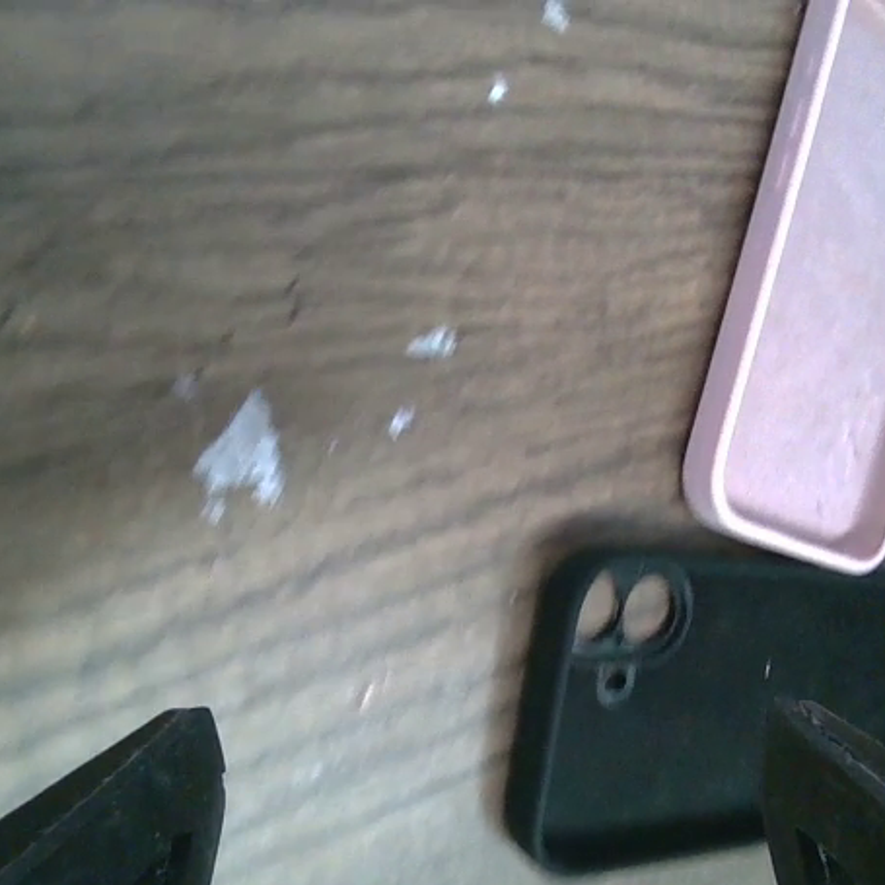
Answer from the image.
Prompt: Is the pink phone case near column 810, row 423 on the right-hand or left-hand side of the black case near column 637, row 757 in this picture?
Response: right

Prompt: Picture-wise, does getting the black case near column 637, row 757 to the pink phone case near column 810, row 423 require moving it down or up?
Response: up

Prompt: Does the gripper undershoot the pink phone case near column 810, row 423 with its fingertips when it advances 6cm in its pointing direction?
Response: yep

